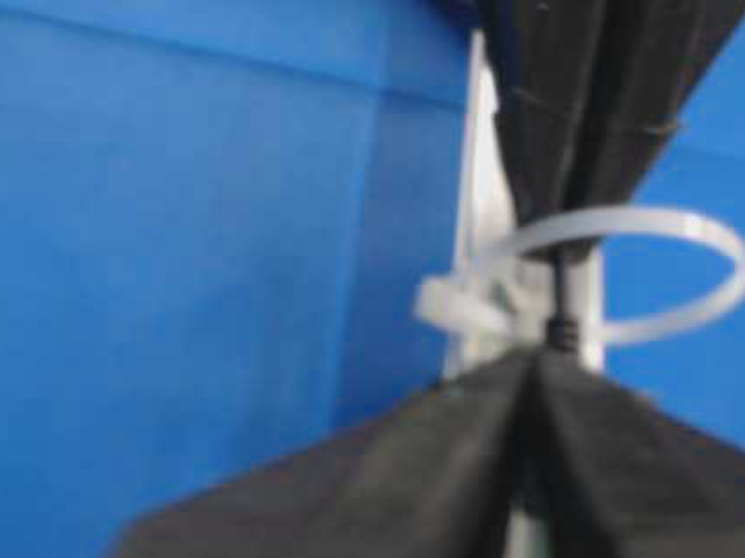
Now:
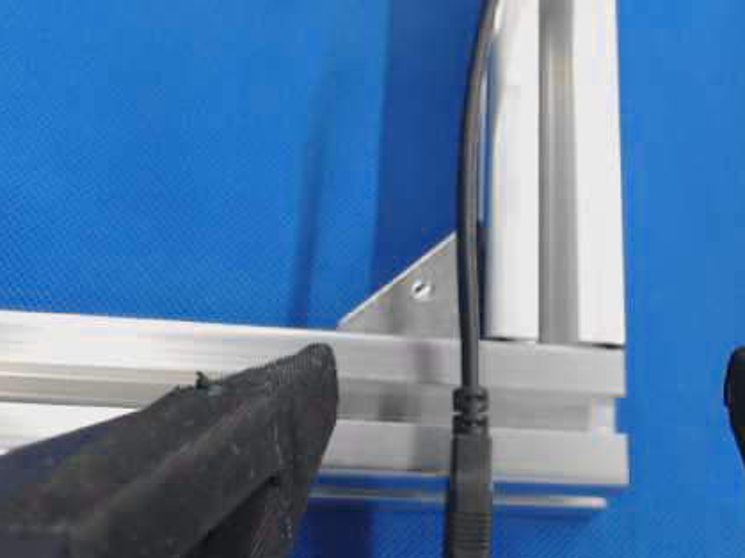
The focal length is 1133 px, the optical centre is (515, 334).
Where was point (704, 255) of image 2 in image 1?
out of view
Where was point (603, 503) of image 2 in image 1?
out of view
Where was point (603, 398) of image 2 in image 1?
out of view
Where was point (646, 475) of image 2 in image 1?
out of view
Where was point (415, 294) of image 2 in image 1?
out of view
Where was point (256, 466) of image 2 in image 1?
on the gripper
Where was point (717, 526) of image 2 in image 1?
out of view
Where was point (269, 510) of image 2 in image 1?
on the gripper
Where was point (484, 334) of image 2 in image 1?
out of view
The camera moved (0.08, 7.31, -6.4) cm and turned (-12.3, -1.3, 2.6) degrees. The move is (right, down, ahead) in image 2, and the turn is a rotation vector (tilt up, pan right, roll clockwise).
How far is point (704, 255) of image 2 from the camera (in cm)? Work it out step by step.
In image 1: out of view, so can't triangulate
Estimated depth ~ 29.2 cm
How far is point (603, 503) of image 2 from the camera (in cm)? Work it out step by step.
In image 1: out of view, so can't triangulate
Estimated depth ~ 24.9 cm
